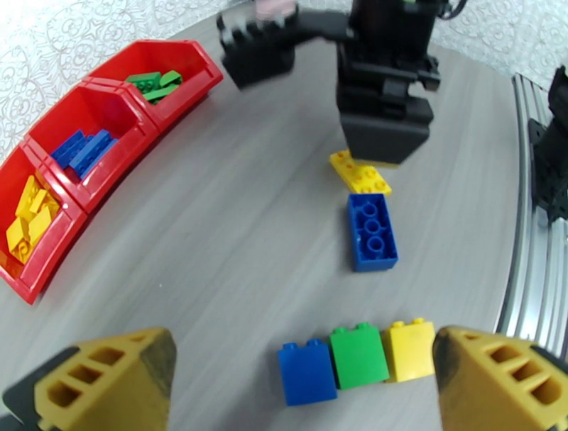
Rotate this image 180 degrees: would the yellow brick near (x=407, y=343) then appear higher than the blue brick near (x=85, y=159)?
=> yes
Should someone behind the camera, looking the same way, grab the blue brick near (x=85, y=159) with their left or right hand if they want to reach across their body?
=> right
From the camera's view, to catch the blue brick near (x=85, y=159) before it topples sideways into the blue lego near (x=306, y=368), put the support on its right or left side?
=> right
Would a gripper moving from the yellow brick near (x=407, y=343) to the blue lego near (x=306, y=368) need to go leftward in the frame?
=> yes
